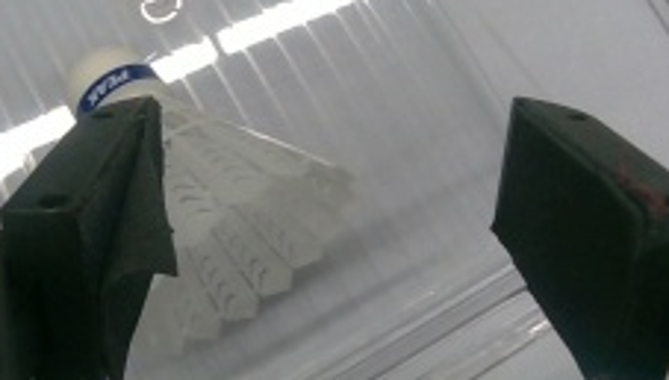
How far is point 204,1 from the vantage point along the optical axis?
19.8 cm

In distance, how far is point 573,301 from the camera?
0.09 metres

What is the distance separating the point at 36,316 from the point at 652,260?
0.08 m

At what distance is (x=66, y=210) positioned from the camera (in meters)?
0.07

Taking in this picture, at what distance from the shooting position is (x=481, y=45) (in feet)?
0.67

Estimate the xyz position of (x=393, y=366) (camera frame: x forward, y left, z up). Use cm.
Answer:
(18.6, -1.7, -5.1)

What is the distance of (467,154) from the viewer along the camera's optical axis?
19.9cm

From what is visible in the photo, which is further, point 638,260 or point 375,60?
point 375,60

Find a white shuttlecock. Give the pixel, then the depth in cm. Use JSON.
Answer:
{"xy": [243, 207], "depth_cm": 17.7}

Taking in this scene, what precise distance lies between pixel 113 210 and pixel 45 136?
115 mm

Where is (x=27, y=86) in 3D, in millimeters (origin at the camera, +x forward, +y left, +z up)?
(189, 93, 31)

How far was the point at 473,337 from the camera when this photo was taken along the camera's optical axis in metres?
0.19

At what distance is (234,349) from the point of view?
0.18 m

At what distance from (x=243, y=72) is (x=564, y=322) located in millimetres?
130

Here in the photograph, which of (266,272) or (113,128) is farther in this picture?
(266,272)

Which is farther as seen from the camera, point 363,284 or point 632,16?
point 632,16

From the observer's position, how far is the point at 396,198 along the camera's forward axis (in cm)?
19.4
